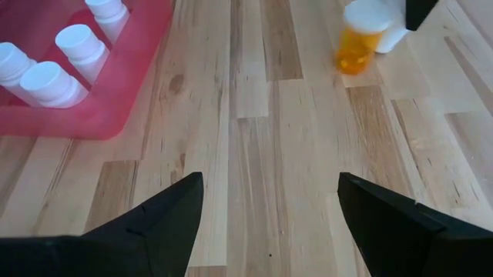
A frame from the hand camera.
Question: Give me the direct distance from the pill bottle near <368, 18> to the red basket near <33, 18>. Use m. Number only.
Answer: 0.441

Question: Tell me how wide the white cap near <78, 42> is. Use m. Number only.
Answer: 0.035

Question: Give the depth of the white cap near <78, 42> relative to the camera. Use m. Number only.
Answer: 0.249

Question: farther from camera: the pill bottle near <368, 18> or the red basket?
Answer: red basket

